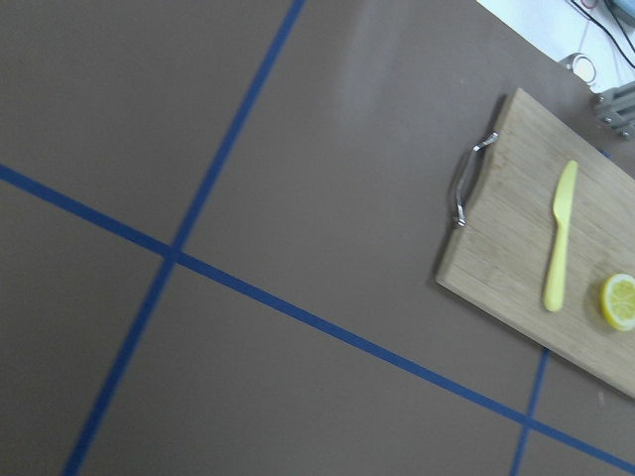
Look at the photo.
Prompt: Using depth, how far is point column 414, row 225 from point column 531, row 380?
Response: 217 millimetres

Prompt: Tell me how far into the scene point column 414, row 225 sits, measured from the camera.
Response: 466 millimetres

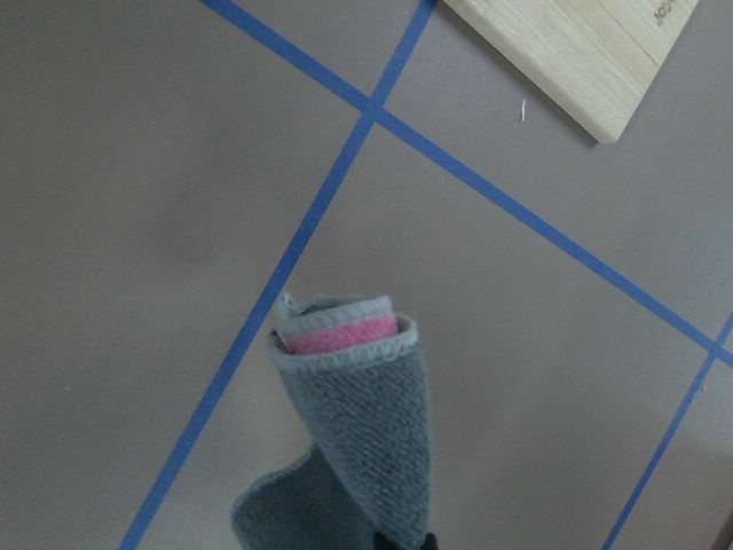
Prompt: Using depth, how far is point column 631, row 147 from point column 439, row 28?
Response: 181 millimetres

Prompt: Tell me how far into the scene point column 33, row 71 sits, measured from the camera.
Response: 268 millimetres

